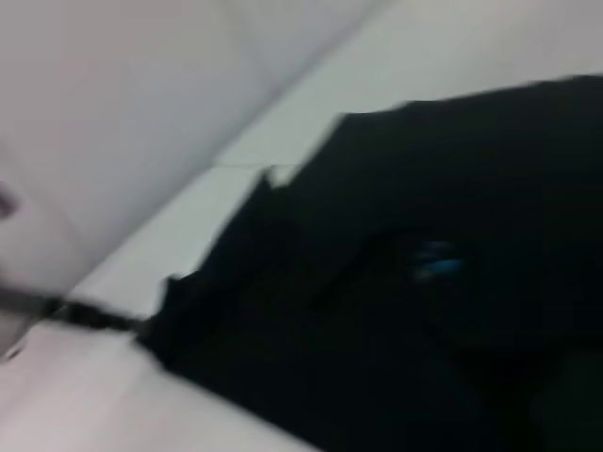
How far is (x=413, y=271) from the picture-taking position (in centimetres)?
44.7

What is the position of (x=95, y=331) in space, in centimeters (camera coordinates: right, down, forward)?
(-24.3, 12.1, 66.0)

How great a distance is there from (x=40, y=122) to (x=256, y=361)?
0.513 m

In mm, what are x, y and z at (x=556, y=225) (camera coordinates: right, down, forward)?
(176, -1, 406)

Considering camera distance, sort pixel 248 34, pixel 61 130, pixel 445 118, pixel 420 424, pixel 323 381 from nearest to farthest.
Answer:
pixel 420 424, pixel 323 381, pixel 445 118, pixel 61 130, pixel 248 34

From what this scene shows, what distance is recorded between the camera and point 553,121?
0.510 m

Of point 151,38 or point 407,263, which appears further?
point 151,38

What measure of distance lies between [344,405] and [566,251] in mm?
179

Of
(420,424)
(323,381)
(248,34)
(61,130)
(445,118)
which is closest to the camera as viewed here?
(420,424)

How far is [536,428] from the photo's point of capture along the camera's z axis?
30.0 centimetres

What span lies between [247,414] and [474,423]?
172 mm

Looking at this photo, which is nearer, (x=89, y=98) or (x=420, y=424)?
(x=420, y=424)

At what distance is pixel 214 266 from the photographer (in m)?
0.617

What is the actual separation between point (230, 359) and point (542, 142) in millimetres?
324

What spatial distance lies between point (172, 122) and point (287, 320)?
503 millimetres

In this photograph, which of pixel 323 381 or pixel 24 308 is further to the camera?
pixel 24 308

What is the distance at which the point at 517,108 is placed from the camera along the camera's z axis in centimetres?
56.0

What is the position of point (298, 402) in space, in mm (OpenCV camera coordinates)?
(-6, 124, 403)

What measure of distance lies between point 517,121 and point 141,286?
0.456 metres

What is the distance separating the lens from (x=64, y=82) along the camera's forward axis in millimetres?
784

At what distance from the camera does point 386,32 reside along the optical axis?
3.210ft

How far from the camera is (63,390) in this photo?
1.944ft

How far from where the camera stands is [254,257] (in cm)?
58.9
